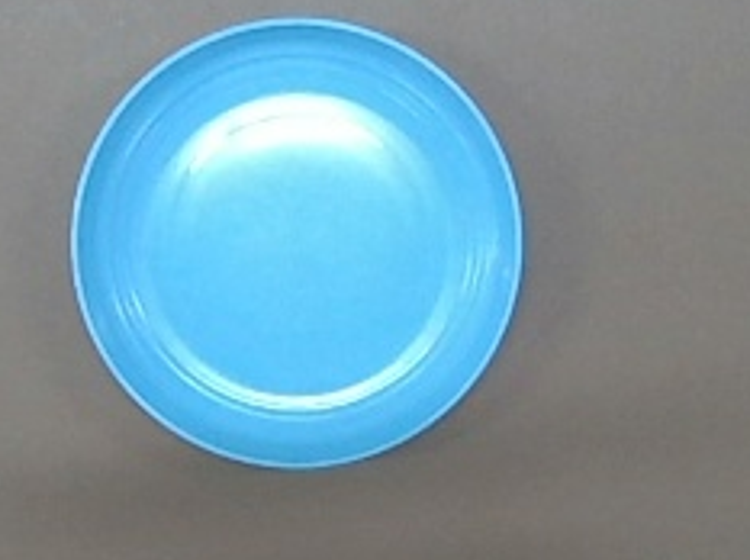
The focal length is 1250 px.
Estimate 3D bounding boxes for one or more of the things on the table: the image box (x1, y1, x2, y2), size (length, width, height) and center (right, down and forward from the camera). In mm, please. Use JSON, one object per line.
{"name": "blue plate", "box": [71, 19, 521, 467], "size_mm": [192, 192, 20], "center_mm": [-35, -15, 559]}

